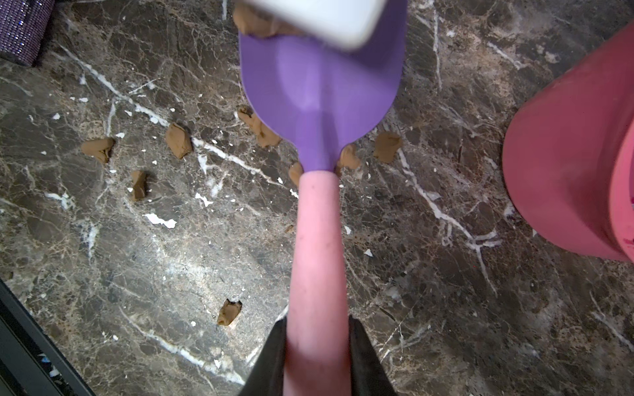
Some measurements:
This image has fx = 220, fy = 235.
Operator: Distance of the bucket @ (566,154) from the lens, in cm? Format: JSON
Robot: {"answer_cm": 15.0}
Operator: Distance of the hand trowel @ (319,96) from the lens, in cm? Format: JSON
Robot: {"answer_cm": 10.3}
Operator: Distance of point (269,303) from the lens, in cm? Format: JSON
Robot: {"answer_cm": 20.7}
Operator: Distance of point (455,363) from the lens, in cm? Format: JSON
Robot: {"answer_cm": 20.2}
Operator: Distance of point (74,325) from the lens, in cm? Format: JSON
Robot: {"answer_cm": 20.4}
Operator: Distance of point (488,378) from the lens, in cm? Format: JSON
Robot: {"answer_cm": 20.1}
